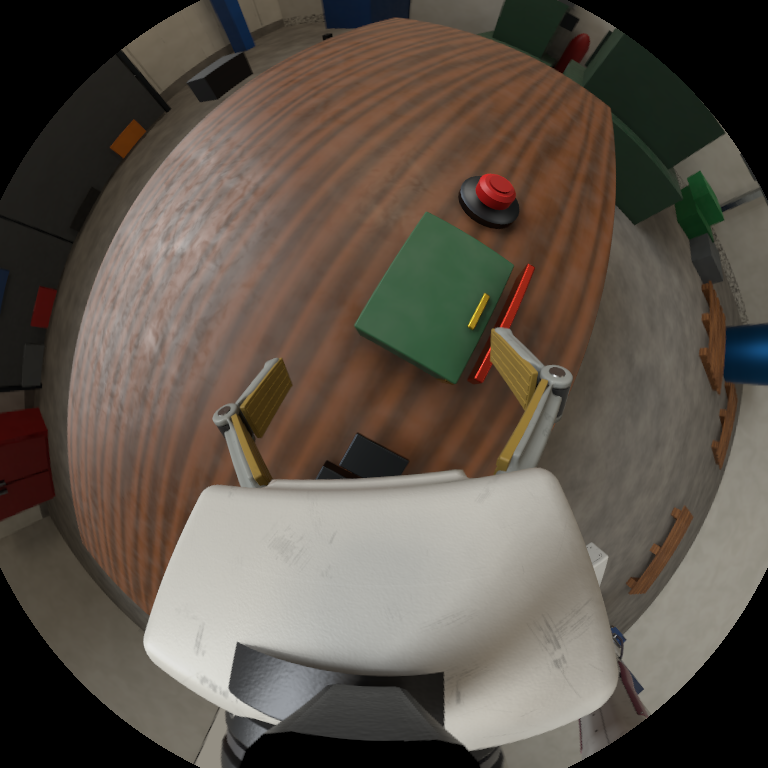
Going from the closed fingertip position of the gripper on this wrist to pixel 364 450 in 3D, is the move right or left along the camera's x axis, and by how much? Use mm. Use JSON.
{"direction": "left", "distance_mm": 23}

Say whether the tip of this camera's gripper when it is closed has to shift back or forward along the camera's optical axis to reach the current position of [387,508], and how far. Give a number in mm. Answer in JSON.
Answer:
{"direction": "back", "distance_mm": 124}

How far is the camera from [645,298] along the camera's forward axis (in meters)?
1.177

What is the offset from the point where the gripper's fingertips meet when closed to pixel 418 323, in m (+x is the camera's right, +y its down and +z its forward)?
(0.034, -0.042, 0.079)

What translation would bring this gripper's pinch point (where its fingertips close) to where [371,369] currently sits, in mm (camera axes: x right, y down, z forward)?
(-16, 0, 143)

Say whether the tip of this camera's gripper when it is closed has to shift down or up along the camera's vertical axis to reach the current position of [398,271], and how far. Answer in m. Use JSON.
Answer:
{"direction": "up", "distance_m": 0.097}

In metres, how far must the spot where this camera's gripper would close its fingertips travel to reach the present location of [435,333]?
0.100

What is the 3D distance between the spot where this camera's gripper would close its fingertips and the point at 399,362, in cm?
14.4

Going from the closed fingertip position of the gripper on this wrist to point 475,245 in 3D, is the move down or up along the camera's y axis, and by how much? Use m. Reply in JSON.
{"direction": "up", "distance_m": 0.137}

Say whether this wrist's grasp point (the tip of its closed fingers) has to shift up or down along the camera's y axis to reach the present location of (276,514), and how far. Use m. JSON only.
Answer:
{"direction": "down", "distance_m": 0.047}

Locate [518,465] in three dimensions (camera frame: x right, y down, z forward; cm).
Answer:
(4.4, 2.7, 7.4)

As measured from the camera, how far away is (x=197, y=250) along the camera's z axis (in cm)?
30.1

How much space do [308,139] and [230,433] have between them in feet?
1.616

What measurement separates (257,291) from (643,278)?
252.3 centimetres

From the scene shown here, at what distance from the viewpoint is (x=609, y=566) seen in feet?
4.282

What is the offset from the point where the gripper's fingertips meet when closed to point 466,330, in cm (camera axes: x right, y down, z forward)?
(8.4, -3.7, 8.1)

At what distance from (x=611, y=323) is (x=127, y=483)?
7.578 ft

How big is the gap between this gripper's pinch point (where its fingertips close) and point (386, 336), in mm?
84

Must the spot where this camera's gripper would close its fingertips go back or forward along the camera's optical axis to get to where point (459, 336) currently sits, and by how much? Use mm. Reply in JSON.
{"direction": "forward", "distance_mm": 81}

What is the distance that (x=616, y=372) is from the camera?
1.204 m
